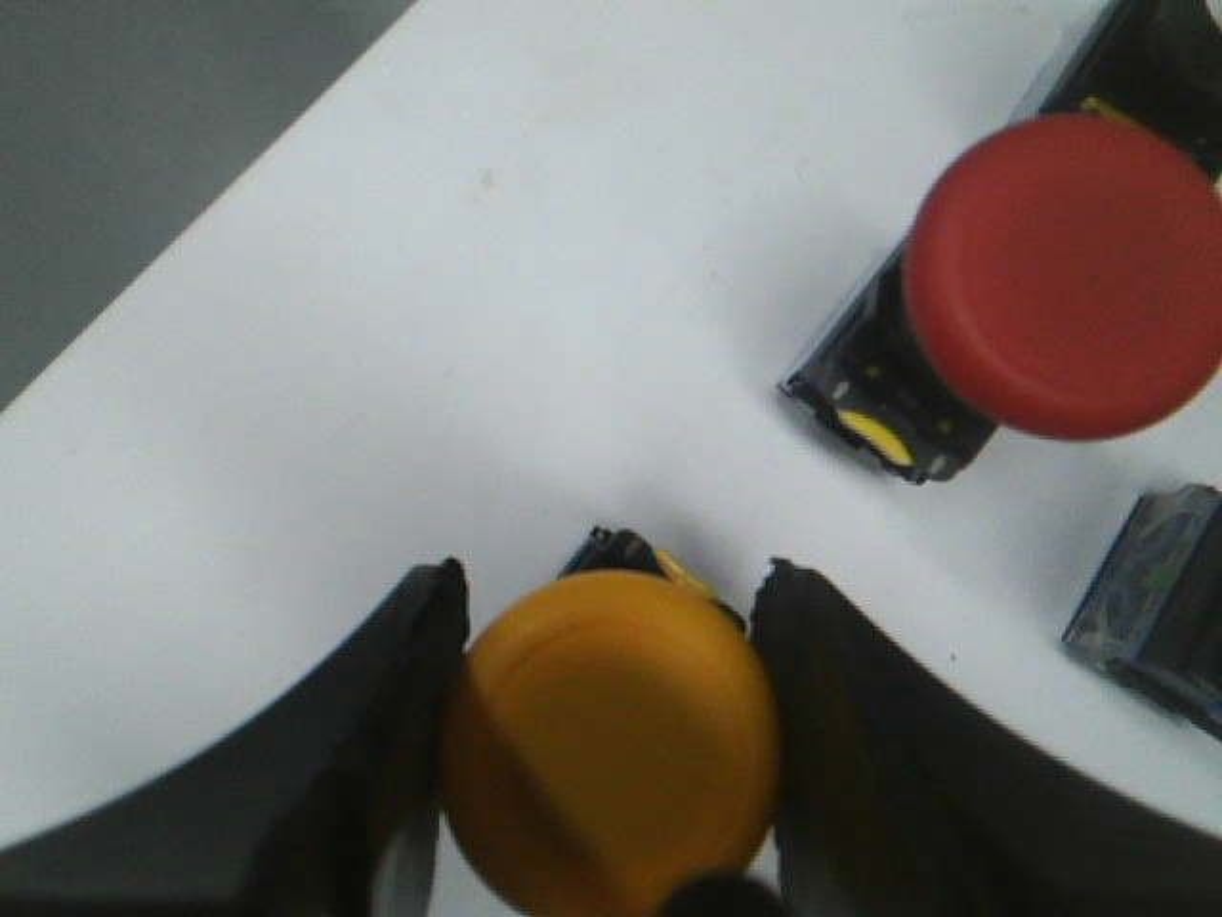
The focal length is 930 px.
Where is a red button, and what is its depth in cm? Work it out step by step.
Pixel: (1062, 262)
Endpoints: (1063, 115), (1063, 436)
Span in pixels = 436 - 115 = 321 px
True span ≈ 3.8 cm
Distance = focal length * true span / span in pixels = 930 * 3.8 / 321 = 11.0 cm
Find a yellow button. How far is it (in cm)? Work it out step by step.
Pixel: (613, 759)
Endpoints: (443, 744), (778, 744)
Span in pixels = 778 - 443 = 335 px
True span ≈ 3.7 cm
Distance = focal length * true span / span in pixels = 930 * 3.7 / 335 = 10.3 cm
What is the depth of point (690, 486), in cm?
18.0
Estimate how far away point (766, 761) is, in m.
0.102
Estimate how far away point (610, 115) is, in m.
0.188
